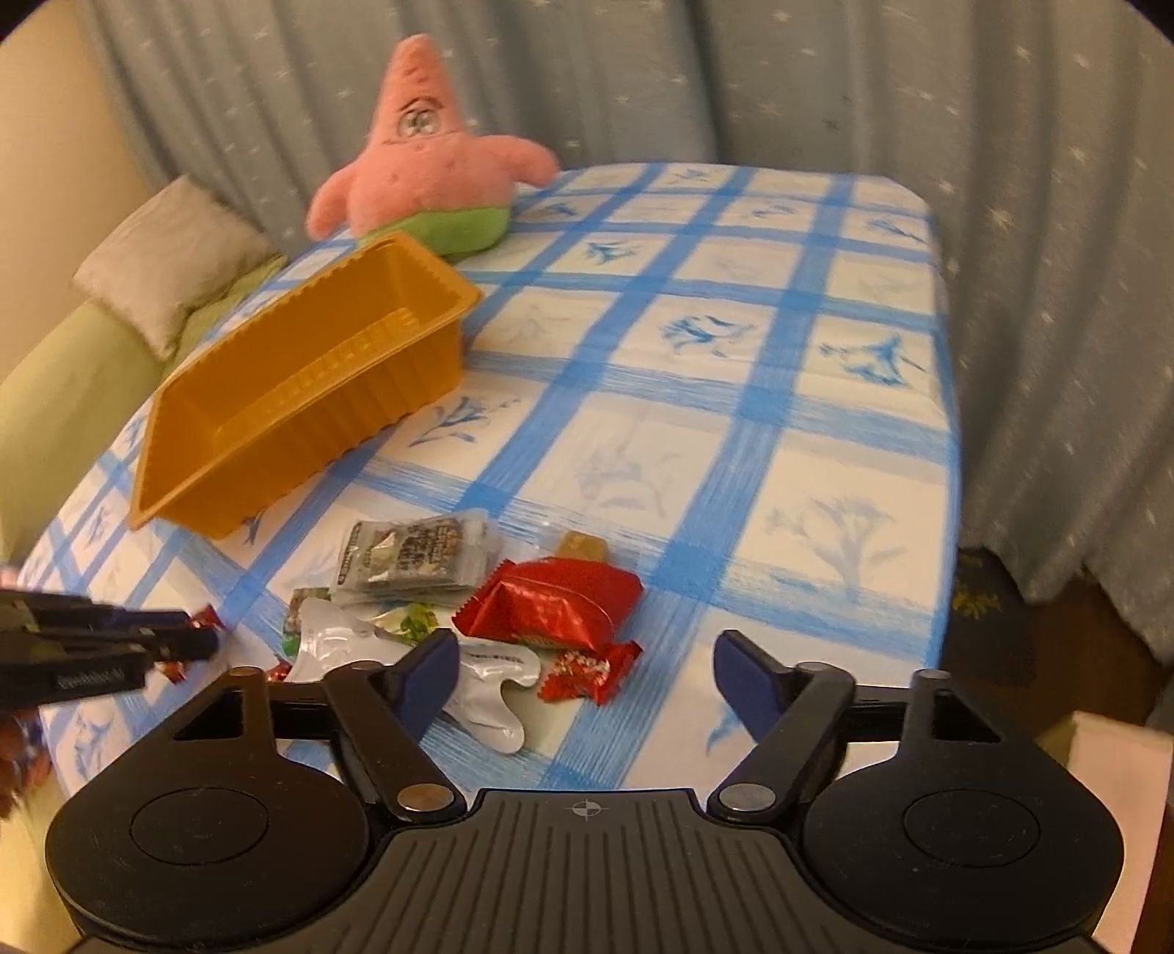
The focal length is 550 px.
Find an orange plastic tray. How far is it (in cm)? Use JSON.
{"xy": [291, 359], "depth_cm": 42.9}
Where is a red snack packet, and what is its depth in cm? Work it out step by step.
Location: (556, 601)
Opposite edges: (475, 593), (630, 610)
Span in the image = √((630 − 475)² + (610 − 593)²) = 156 px
Actual span ≈ 6.0 cm
Distance from the camera = focal length × actual span ÷ span in the image = 550 × 6.0 ÷ 156 = 21.2 cm
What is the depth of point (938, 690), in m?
0.075
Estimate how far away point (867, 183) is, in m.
0.472
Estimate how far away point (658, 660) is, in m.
0.211
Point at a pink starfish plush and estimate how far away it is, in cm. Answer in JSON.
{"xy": [417, 164], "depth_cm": 40.7}
